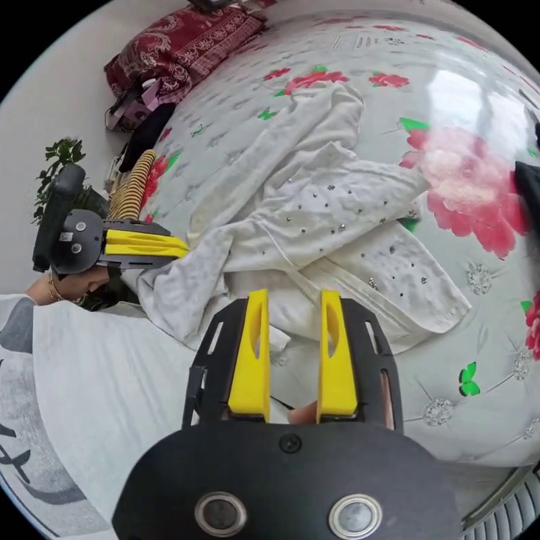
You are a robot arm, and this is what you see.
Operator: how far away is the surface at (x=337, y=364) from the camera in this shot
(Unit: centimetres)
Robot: 6.5
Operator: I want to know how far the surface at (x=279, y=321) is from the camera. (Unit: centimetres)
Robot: 17.9
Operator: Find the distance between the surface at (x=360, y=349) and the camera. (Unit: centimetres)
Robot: 7.0
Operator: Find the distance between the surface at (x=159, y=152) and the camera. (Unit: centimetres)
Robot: 51.7
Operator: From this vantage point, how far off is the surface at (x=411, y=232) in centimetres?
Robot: 15.1
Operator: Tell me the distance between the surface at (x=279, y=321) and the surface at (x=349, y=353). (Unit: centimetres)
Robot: 11.3
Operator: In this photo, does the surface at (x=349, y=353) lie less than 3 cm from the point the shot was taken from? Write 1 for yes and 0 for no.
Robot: 0
